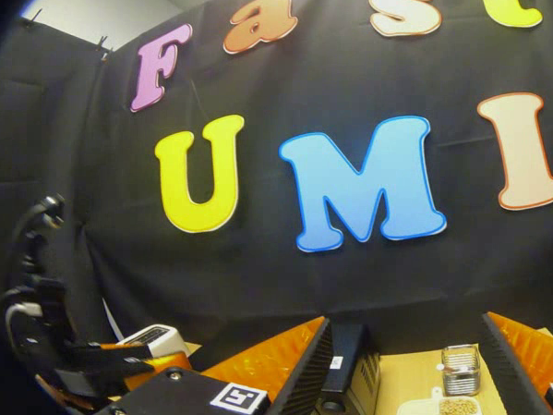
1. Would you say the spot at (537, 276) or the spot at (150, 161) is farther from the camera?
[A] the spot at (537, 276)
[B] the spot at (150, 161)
B
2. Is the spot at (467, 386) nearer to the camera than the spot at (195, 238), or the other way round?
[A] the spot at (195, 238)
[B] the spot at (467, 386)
B
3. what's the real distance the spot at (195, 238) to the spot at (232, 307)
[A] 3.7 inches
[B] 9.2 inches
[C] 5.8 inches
B
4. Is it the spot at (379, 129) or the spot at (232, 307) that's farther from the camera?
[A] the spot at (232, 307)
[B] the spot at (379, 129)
A
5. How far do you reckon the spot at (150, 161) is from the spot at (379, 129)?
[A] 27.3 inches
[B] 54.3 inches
A
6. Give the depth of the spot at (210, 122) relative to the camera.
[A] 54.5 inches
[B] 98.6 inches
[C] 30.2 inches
C
